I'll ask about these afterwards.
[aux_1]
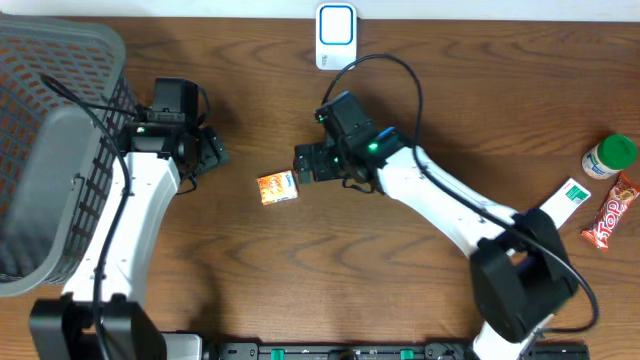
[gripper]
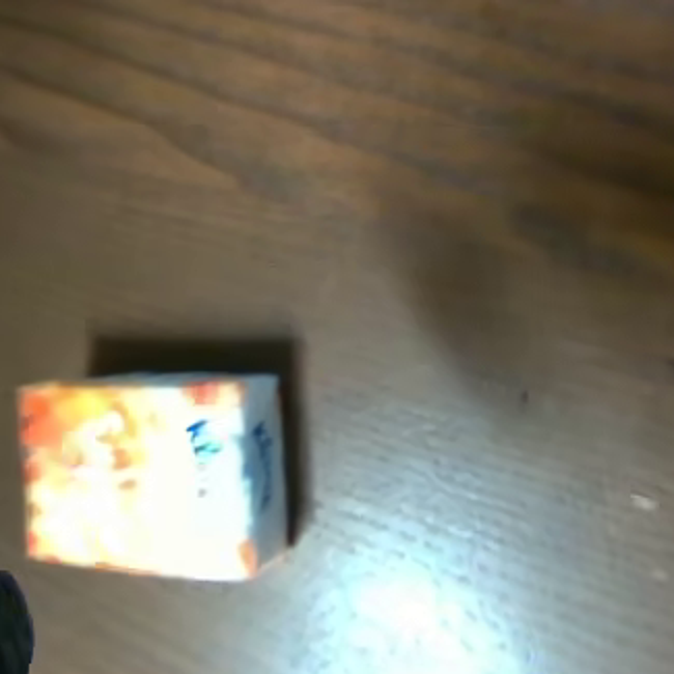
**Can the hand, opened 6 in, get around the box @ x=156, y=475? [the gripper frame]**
yes

